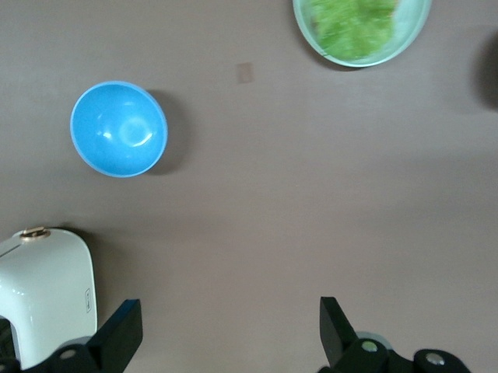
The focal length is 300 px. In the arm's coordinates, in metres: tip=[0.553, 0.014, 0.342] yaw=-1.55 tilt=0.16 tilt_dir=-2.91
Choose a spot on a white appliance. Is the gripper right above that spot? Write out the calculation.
White appliance: at (47, 287)
Spot straight below the gripper: (237, 176)
Gap right in the image ≈ -0.267 m
Gap up in the image ≈ -0.125 m
Image right, in the arm's axes = (cos(yaw), sin(yaw)) = (cos(-1.55), sin(-1.55)) = (0.021, -1.000)
Image up, in the arm's axes = (-sin(yaw), cos(yaw)) = (1.000, 0.021)
Move = gap right · image right + gap up · image up = -0.267 · (0.021, -1.000) + (-0.125) · (1.000, 0.021) = (-0.131, 0.264) m
New position = tip + move = (0.553, 0.014) + (-0.131, 0.264) = (0.422, 0.278) m
Distance to move = √((-0.131)² + 0.264²) = 0.295 m
Lined up (within 0.02 m)? 0.295 ≥ 0.02, so no
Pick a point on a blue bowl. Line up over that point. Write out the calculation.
Blue bowl: at (118, 120)
Spot straight below the gripper: (237, 176)
Gap right in the image ≈ -0.184 m
Gap up in the image ≈ 0.096 m
Image right, in the arm's axes = (cos(yaw), sin(yaw)) = (cos(-1.55), sin(-1.55)) = (0.021, -1.000)
Image up, in the arm's axes = (-sin(yaw), cos(yaw)) = (1.000, 0.021)
Move = gap right · image right + gap up · image up = -0.184 · (0.021, -1.000) + 0.096 · (1.000, 0.021) = (0.092, 0.186) m
New position = tip + move = (0.553, 0.014) + (0.092, 0.186) = (0.645, 0.200) m
Distance to move = √(0.092² + 0.186²) = 0.208 m
Lined up to begin with (within 0.02 m)? 0.208 ≥ 0.02, so no
